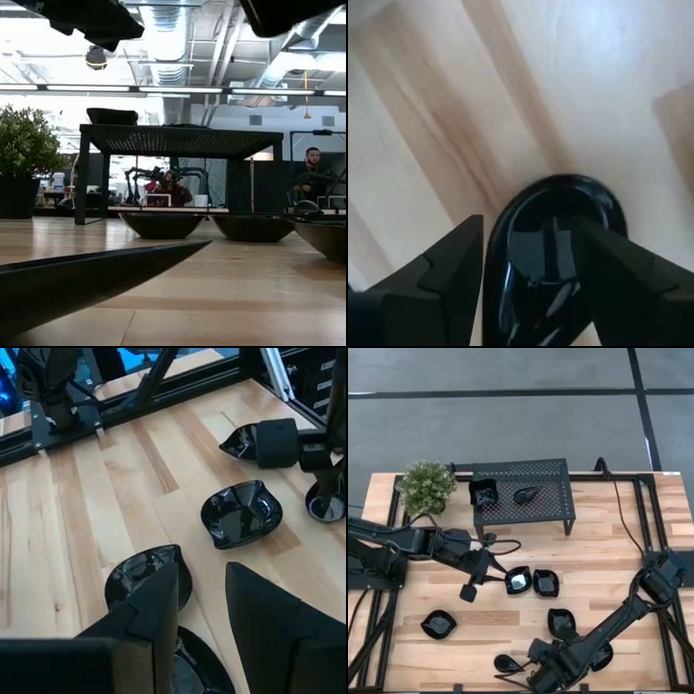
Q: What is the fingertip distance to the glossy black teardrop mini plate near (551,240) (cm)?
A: 1.4
